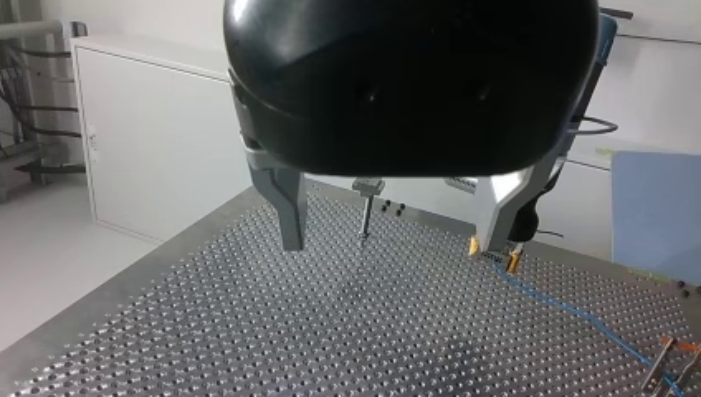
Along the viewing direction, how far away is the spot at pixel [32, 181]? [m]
2.226 m
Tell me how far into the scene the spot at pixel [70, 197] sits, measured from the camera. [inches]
85.8 in
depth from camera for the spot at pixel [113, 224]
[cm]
197.2 cm
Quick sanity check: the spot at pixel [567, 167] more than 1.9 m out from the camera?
nope
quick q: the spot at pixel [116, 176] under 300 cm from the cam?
yep
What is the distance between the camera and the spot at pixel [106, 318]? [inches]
23.6 in
